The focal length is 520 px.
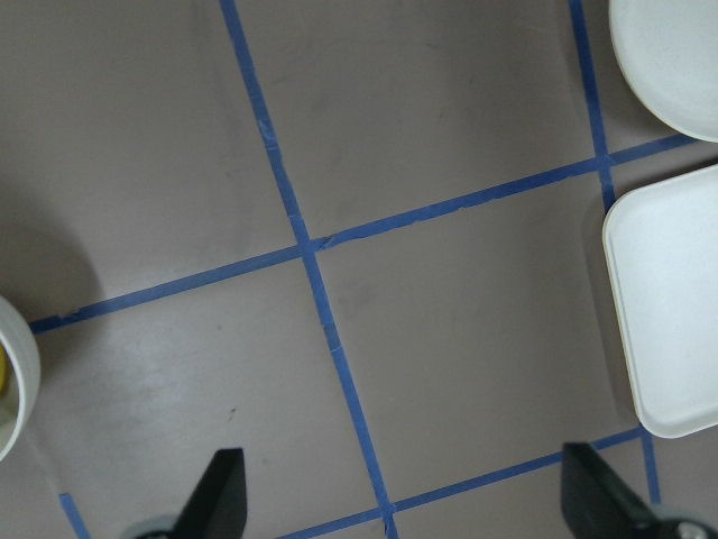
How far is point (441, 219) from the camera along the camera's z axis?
0.397m

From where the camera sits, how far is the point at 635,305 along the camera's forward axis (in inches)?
16.80

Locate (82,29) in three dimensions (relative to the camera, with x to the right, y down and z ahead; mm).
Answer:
(-190, -158, 345)

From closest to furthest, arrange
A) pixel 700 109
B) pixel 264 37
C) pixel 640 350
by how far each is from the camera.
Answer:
pixel 264 37 < pixel 700 109 < pixel 640 350

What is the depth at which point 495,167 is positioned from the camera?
0.393 metres

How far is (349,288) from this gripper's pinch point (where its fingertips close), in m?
0.247

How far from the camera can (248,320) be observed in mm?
400

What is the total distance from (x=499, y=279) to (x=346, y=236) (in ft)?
0.417

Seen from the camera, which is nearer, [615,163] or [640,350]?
[615,163]

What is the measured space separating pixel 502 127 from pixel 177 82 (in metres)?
0.234

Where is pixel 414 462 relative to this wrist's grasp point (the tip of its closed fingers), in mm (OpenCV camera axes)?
(31, 106, 281)

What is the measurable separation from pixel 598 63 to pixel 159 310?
37.6 cm

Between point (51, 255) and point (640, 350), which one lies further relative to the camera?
point (640, 350)

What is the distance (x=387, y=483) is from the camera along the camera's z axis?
0.443 meters

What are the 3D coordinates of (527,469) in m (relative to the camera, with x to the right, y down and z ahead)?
(0.142, 0.178, 0.453)

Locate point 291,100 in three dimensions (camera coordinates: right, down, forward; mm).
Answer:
(-53, -117, 368)

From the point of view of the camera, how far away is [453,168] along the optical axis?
0.390 meters

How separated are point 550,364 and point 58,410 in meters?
0.395

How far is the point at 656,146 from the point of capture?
401 mm

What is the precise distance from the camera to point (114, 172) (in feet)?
1.205

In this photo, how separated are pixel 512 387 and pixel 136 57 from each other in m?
0.379

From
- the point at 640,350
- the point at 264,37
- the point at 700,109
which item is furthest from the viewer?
the point at 640,350

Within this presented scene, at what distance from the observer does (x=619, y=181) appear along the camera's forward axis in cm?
40.4

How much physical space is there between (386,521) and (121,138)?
374 mm

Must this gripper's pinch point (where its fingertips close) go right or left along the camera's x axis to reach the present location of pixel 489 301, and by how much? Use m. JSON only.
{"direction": "right", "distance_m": 0.088}

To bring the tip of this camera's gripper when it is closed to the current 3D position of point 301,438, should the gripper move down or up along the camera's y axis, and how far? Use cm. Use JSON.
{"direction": "down", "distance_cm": 8.2}

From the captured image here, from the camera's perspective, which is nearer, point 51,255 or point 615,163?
point 51,255
